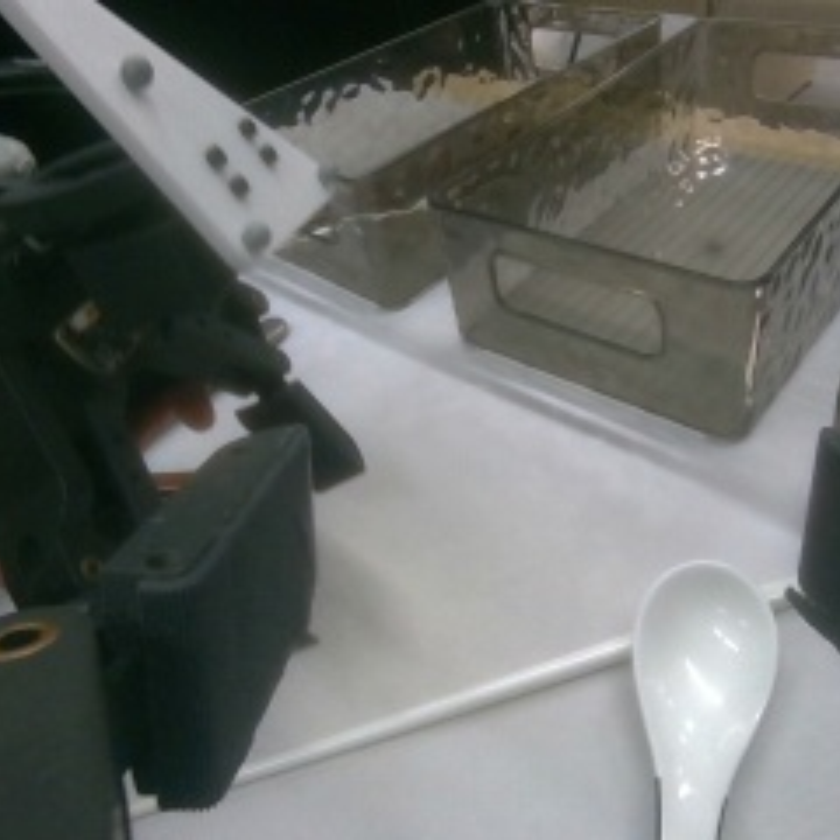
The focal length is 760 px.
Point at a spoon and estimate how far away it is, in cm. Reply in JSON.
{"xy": [705, 631], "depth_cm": 23.8}
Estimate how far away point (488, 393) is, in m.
0.35
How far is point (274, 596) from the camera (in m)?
0.08
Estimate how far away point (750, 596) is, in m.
0.24
